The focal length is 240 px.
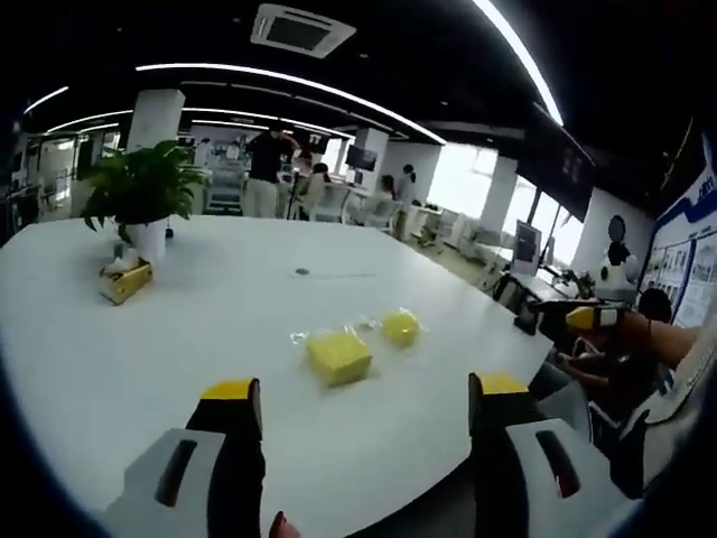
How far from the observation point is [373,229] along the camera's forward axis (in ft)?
4.85

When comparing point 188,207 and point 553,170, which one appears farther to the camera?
point 553,170

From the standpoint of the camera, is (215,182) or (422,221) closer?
(215,182)

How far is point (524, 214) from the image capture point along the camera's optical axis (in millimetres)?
3960

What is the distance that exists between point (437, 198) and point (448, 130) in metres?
1.79

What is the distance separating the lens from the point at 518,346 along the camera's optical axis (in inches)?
22.49

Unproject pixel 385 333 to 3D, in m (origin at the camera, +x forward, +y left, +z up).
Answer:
(0.487, -0.048, -0.136)

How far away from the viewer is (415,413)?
0.32 meters

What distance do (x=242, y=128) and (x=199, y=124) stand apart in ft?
4.08

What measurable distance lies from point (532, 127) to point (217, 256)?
1.24 meters

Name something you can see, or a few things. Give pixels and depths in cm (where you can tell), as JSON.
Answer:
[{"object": "rounder block", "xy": [401, 327], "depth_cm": 47.9}, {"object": "white table", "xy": [202, 325], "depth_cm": 35.4}, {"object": "potted green plant", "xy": [140, 195]}]

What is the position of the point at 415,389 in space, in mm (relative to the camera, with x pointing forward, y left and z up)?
(370, -91, -211)

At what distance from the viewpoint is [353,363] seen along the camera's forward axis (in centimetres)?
34.7

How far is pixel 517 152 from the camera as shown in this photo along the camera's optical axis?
3.89 m

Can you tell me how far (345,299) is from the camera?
598 millimetres

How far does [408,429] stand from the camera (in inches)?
11.29

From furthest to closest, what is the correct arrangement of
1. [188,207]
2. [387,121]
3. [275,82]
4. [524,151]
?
1. [387,121]
2. [275,82]
3. [524,151]
4. [188,207]

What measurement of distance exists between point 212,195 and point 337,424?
10.517ft
